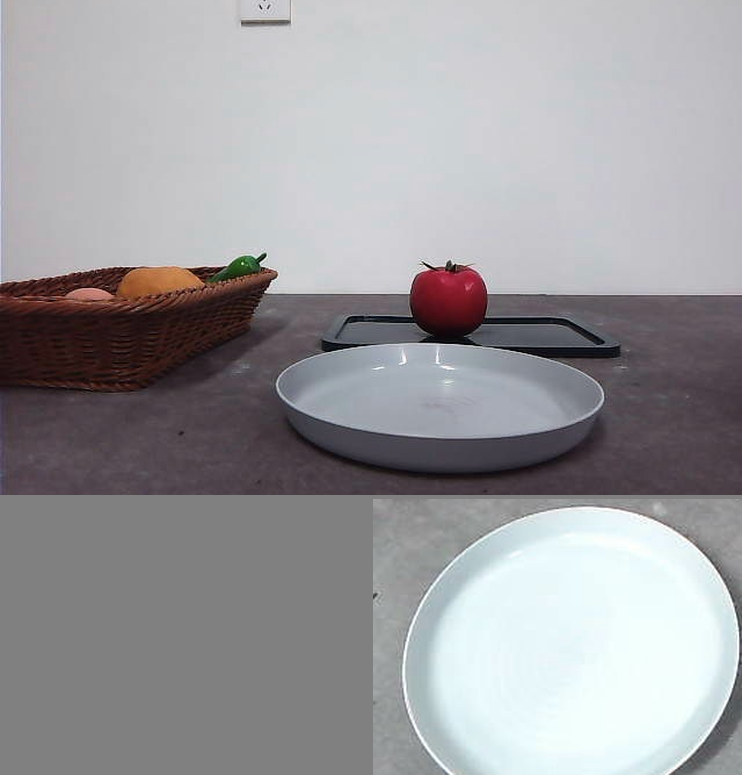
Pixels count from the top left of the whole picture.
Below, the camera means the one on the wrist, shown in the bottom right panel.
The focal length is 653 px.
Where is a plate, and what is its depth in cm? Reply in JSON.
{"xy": [571, 655], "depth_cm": 37.2}
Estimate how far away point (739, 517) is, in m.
0.388
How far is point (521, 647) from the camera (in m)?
0.382
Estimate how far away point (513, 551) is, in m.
0.407
